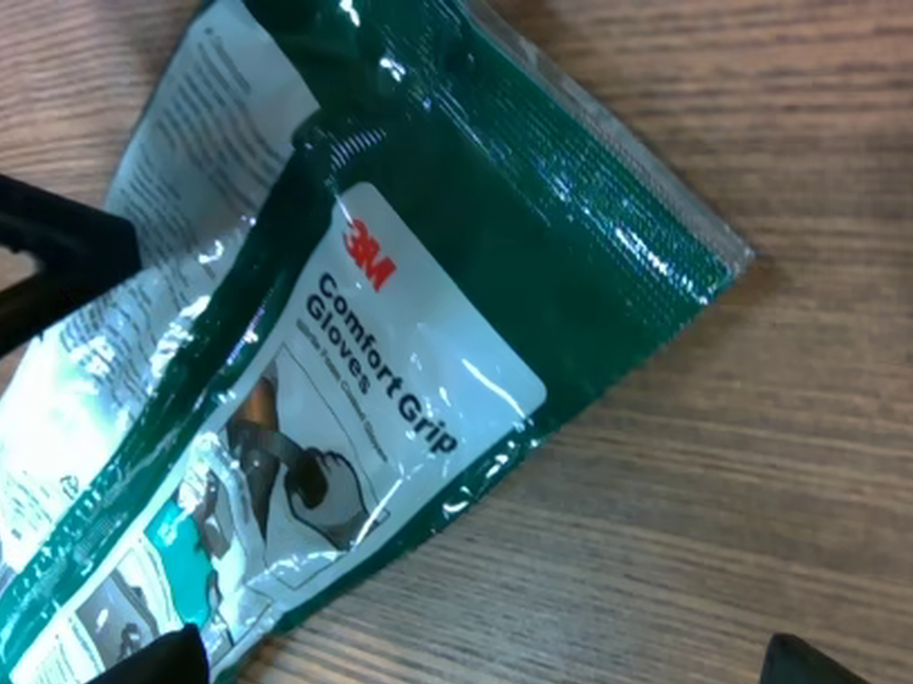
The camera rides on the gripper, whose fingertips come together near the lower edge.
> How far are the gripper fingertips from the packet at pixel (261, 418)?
approx 0.108 m
